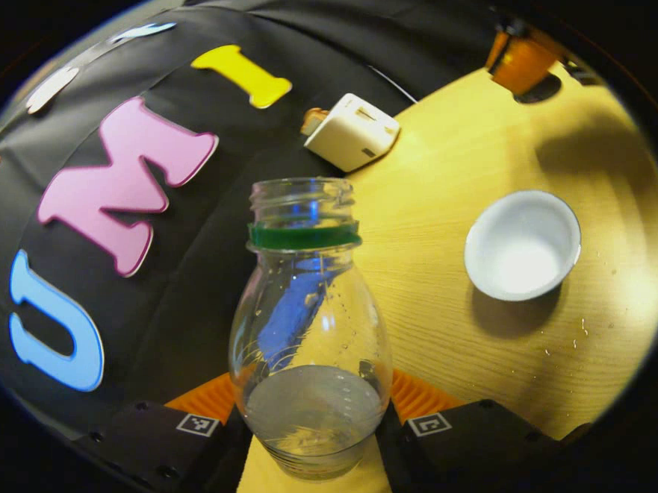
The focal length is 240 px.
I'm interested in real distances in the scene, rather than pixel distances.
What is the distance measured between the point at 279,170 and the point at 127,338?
0.560 m

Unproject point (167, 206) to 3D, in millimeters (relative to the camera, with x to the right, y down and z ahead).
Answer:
(-318, -93, 391)

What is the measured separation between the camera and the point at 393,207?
0.361m

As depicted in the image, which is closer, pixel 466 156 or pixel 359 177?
pixel 466 156

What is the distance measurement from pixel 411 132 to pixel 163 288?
2.106 feet

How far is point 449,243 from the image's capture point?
23.0 centimetres

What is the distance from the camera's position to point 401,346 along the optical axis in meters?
0.205

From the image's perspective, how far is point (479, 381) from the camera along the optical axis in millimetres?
120

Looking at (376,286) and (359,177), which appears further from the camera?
(359,177)

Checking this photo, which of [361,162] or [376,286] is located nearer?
[376,286]

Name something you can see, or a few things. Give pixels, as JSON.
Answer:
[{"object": "open white teacup", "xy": [523, 245]}]

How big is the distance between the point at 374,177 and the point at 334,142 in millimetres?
139

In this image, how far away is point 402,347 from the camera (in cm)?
20.3

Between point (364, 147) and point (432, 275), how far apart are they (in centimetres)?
38.2

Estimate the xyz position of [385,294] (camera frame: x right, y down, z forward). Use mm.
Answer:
(68, 64, 272)

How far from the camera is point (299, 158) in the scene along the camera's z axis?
56.6 cm

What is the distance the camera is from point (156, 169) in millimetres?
368

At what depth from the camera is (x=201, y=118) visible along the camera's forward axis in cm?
41.4
